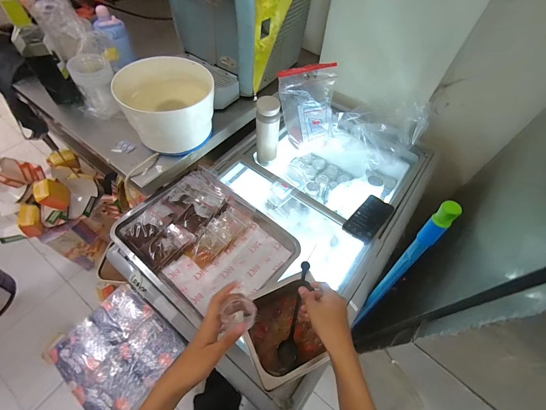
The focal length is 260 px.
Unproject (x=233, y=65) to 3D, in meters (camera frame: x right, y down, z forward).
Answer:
(-0.116, -0.414, 0.784)

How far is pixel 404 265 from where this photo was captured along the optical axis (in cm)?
47.6

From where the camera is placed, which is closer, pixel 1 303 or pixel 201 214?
pixel 201 214

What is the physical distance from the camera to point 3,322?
1.322 meters

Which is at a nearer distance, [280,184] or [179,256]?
[179,256]

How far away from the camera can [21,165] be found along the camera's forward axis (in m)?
1.146

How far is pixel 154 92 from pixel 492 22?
1.140 meters

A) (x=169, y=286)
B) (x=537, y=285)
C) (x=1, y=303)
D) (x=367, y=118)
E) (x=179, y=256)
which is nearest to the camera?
(x=537, y=285)

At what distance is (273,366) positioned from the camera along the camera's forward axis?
508mm

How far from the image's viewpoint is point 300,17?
0.865m

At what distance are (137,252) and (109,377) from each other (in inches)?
21.79

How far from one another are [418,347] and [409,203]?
437 mm

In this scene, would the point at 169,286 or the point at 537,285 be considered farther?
the point at 169,286

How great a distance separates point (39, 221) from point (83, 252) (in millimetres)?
255

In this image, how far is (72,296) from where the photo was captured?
4.841ft

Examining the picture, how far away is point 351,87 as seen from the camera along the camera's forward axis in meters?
0.928

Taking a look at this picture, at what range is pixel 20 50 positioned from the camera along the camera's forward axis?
651mm

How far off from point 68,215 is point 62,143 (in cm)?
33.5

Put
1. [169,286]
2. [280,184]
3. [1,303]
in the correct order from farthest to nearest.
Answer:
1. [1,303]
2. [280,184]
3. [169,286]

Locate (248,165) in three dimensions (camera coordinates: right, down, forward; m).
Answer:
(-0.082, -0.133, 0.890)

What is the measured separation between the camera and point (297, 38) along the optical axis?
928mm

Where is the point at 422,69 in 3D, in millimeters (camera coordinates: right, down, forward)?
(462, -420, 819)

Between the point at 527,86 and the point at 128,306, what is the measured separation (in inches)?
61.46
